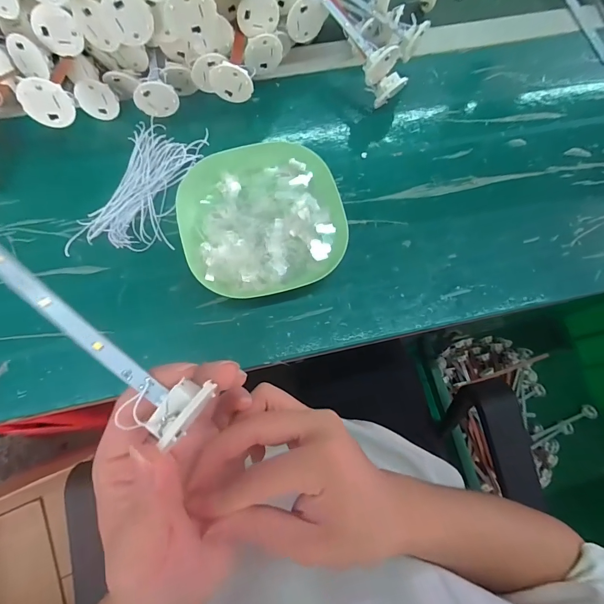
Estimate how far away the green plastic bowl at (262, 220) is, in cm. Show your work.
Edges: (177, 222), (348, 222)
True size: about 15.8 cm
Size in the image = 348 - 177 = 171 px
Focal length: about 360 px
Distance = focal length * true size / size in the image = 360 * 15.8 / 171 = 33.3 cm
